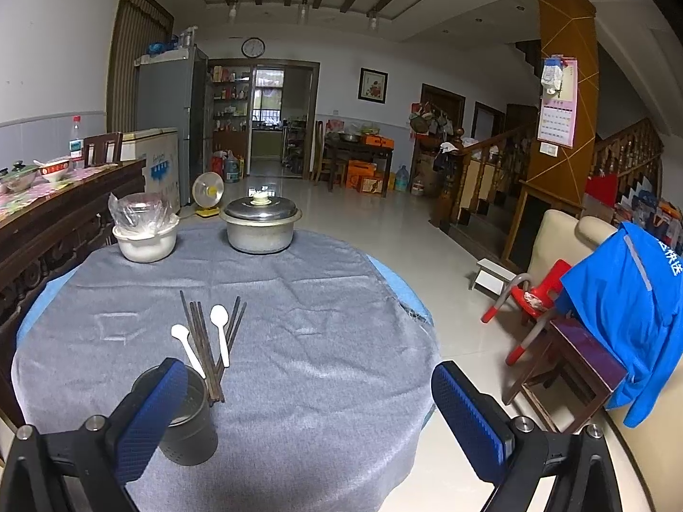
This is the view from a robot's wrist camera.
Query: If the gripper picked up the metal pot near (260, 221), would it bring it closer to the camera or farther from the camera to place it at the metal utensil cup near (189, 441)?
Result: Closer.
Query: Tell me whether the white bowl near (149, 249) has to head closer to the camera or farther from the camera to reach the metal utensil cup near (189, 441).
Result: Closer.
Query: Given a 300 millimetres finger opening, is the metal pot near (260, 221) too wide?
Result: No.
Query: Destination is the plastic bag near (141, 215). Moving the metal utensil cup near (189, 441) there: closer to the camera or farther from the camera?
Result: Farther.
